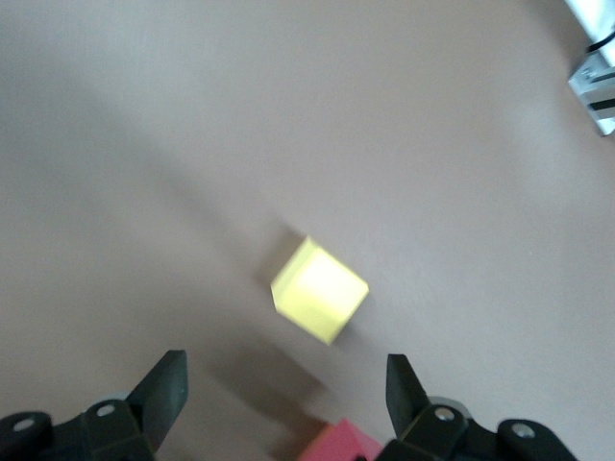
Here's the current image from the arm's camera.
Prompt: The pink block seen at (342, 442) relative to the end effector axis, up/down, as seen from the wrist camera?
Response: down by 172 mm

Prompt: How much lateral travel brings the tool tip in line with the pink block seen at (342, 442)?
Response: right by 43 mm

Prompt: Straight-line distance, gripper fingertips to the yellow block seen at (319, 293)?
Response: about 162 mm

Prompt: In the direction the gripper is pointing, how far off is the pink block seen at (342, 442)?
Response: about 206 mm

